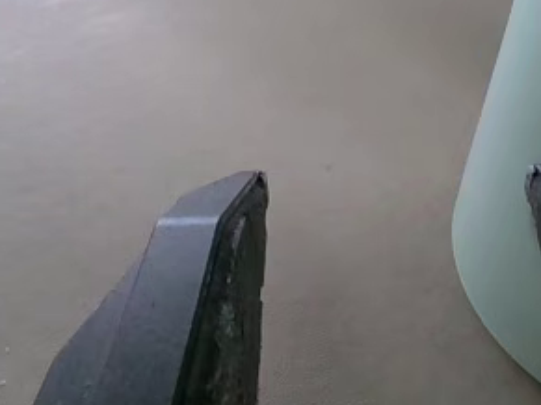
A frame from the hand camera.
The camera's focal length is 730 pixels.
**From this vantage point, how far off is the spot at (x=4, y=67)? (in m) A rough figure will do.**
Its depth is about 0.19 meters.

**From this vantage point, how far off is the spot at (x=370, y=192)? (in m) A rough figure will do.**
Its depth is about 0.15 meters.

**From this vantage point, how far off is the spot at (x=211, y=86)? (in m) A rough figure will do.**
Its depth is about 0.18 meters.

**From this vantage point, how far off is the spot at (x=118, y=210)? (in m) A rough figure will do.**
Its depth is about 0.15 meters.

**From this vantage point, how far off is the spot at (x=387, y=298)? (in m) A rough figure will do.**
Its depth is about 0.13 meters.

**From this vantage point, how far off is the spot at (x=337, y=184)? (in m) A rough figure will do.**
Its depth is about 0.15 meters.

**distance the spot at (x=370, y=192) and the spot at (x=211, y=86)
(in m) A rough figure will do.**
About 0.05 meters.

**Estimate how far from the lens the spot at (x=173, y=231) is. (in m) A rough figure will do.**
That's 0.08 meters.

